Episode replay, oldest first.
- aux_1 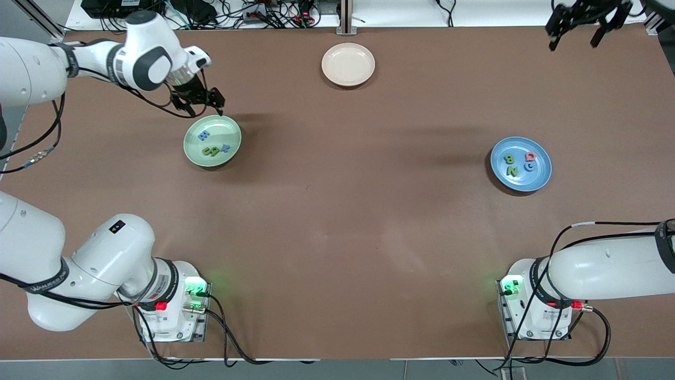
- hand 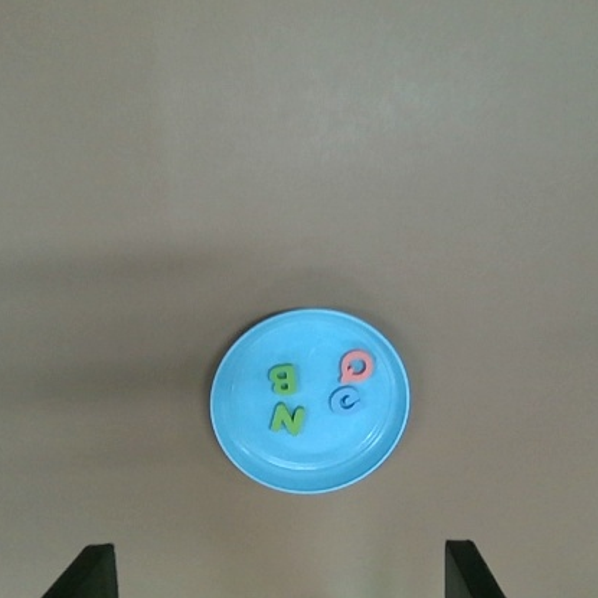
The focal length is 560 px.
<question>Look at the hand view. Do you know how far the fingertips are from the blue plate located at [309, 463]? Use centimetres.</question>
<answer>43.3</answer>
